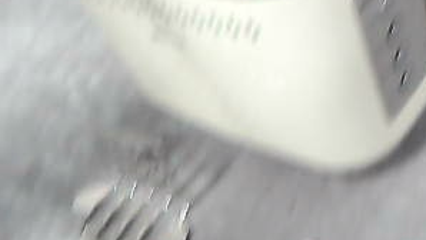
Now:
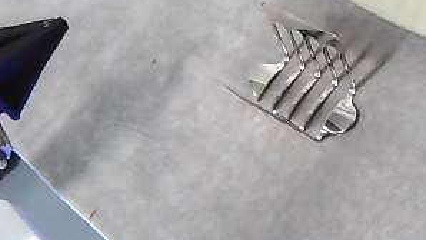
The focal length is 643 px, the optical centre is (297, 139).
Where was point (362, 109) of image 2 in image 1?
[194, 229]
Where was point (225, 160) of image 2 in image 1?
out of view
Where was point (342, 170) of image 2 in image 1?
out of view
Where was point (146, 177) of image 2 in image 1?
out of view
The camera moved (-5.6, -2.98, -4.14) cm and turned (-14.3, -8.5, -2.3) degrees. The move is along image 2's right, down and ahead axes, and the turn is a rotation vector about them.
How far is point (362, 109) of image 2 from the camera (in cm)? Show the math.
Match in image 1: (194, 229)
Lens distortion: small
Corrected for the turn = (194, 229) rotated by (14.3, 8.5, 2.3) degrees = (291, 65)
Shift in x = 291 - 362 = -71 px
Pixels from centre = 291 - 297 = -6 px
Depth = (focal length * move right - pixels from centre * move ahead) / shift = (643 * (-5.6) - (-6) * (-4.14)) / (-71) = (-3600.8 - 24.84) / (-71) = -3625.64 / (-71) = 51.1 cm
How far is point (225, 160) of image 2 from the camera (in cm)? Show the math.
Match in image 1: out of view, so can't triangulate
Depth: about 54.0 cm
